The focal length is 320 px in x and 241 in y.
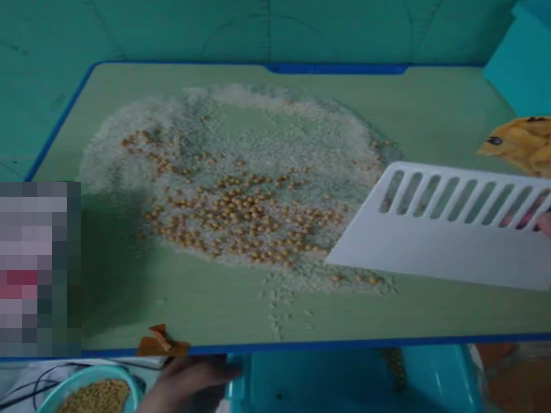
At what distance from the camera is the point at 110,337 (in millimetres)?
230

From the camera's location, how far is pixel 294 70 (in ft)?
1.37

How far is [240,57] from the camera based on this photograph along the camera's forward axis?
428 millimetres

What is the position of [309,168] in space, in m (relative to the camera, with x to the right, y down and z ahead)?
(0.034, -0.050, 0.308)

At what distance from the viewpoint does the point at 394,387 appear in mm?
316

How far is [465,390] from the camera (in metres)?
0.24

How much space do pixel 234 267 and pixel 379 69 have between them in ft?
1.29

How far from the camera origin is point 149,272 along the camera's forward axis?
256 millimetres

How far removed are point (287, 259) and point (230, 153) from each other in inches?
6.06

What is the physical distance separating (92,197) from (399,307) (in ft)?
0.95

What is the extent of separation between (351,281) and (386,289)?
0.092ft

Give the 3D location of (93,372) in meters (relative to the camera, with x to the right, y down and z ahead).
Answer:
(-0.398, 0.487, 0.719)

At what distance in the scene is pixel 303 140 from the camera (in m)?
0.34

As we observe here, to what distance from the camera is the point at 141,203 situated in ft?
0.94

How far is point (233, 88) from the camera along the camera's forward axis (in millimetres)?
387

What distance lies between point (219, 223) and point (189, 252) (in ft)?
0.13

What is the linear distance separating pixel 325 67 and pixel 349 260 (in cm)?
35.7

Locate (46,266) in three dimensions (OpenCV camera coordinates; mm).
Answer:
(-168, 59, 242)
